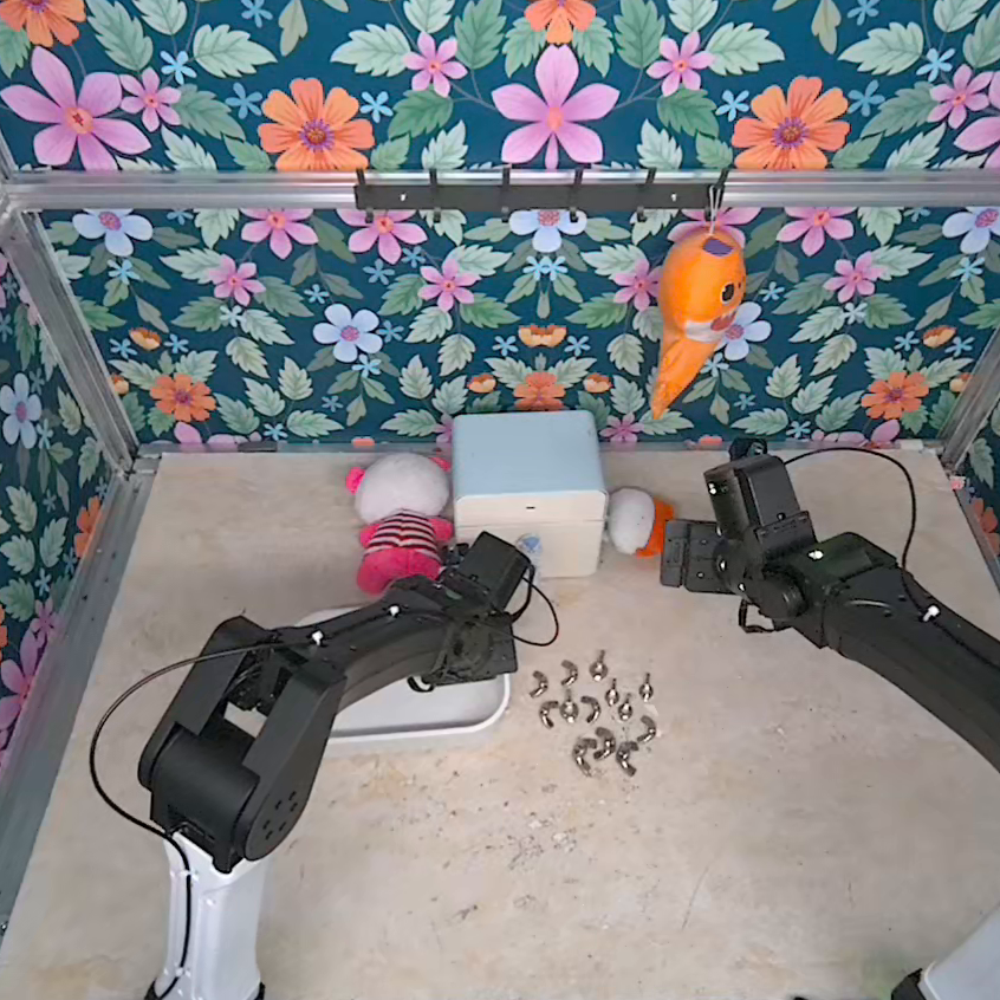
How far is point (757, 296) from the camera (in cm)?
108.6
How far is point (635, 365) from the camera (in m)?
1.16
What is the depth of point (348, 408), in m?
1.21
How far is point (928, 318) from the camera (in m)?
1.10
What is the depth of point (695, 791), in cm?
91.8
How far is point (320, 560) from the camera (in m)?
1.10
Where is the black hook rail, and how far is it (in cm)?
(649, 197), 93.4 cm
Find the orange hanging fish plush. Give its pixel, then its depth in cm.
(705, 264), 93.5 cm
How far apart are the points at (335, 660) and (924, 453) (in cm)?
100.1
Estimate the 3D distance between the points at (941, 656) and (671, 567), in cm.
31.4
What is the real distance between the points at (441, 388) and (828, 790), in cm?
69.1
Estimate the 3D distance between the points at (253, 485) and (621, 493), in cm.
50.1
